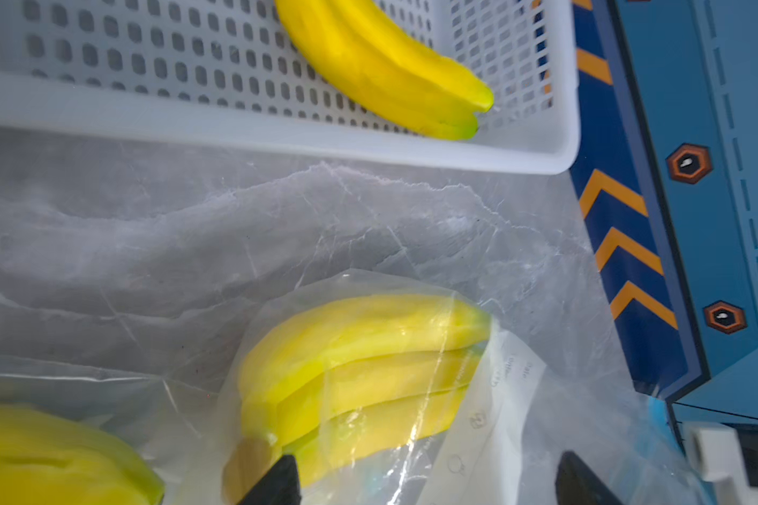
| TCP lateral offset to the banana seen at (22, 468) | Left by 0.157 m |
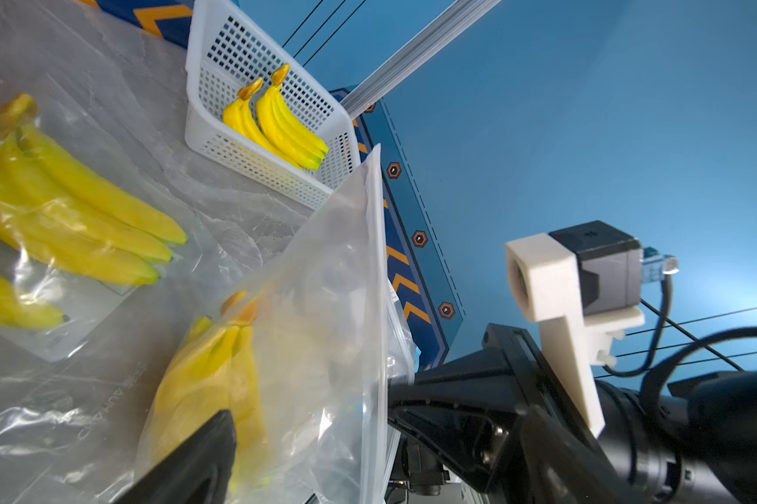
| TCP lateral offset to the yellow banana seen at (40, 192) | Left by 0.322 m |
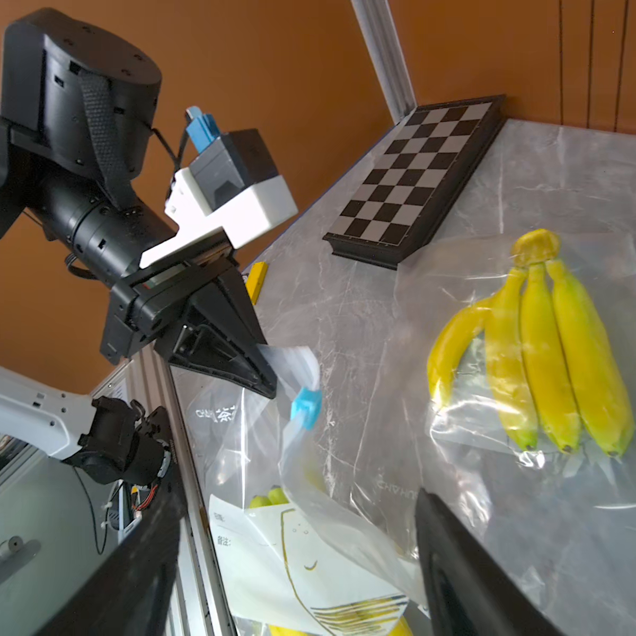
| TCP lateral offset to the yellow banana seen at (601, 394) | Right by 0.244 m |
